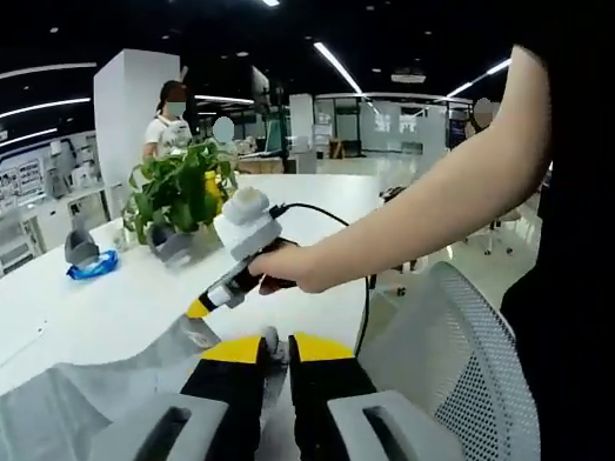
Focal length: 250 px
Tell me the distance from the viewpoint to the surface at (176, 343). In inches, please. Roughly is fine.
12 in
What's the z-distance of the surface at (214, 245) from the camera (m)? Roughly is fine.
0.70 m
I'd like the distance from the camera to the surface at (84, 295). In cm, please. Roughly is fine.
42 cm
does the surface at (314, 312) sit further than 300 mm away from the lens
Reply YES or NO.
YES
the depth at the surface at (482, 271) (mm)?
2080 mm
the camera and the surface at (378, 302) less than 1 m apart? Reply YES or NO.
NO
